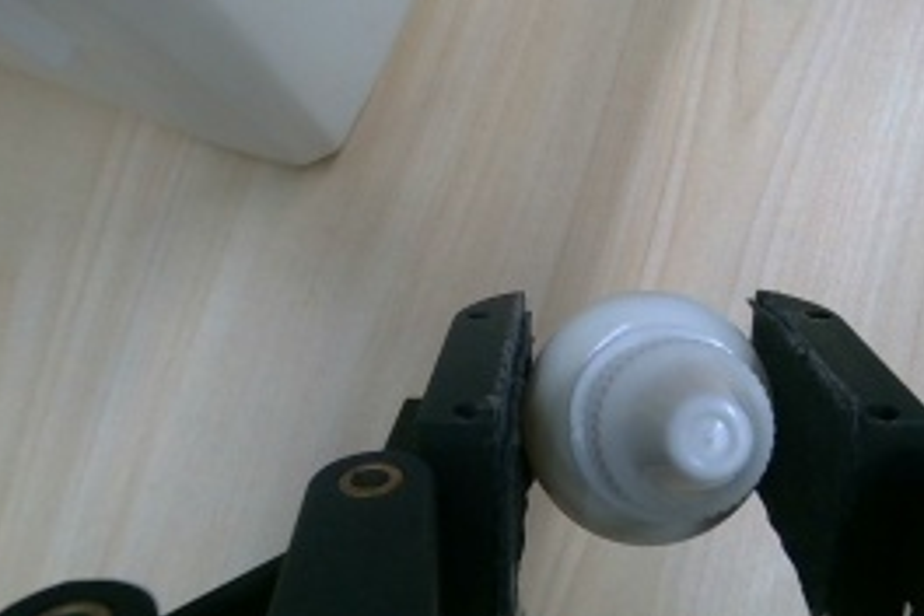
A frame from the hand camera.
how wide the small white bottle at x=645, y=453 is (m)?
The small white bottle at x=645, y=453: about 0.028 meters.
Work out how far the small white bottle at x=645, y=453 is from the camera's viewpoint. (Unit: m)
Close to 0.081 meters.
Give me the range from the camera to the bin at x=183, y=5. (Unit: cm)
11.0 centimeters from the camera.
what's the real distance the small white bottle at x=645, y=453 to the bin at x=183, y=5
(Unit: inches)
~3.7 inches
